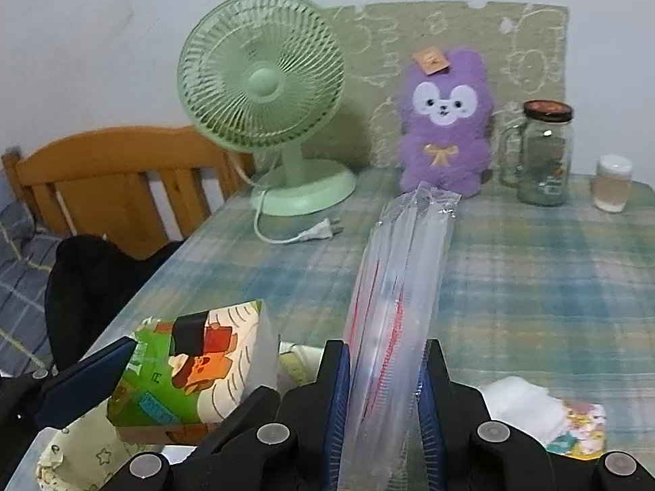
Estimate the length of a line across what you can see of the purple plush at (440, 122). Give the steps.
Physical size ≈ 12.3 cm
Edges: (402, 122), (487, 122)
Size in the image = 487 - 402 = 85 px
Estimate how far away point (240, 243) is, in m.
0.549
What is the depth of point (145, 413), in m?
0.127
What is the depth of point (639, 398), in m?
0.286
